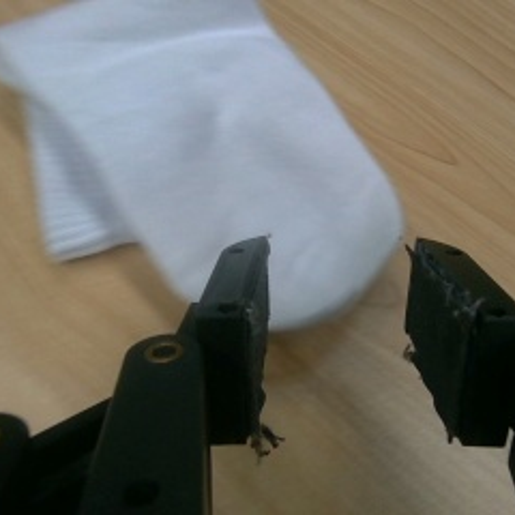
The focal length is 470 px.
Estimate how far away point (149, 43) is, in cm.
17.9
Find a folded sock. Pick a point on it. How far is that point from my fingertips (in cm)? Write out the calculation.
Where the fingertips would meet: at (330, 284), depth ≈ 11.2 cm
Folded sock: at (194, 162), depth ≈ 15.7 cm
Forward = object depth − fingertip depth = 15.7 − 11.2 = 4.5 cm
Right of the fingertips ≈ -4.2 cm
Down from the fingertips ≈ -3.8 cm
Straight-line distance = √(forward² + right² + down²) = √(4.5² + (-4.2)² + (-3.8)²) = 7.2 cm
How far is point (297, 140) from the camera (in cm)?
16.4
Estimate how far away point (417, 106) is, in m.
0.194
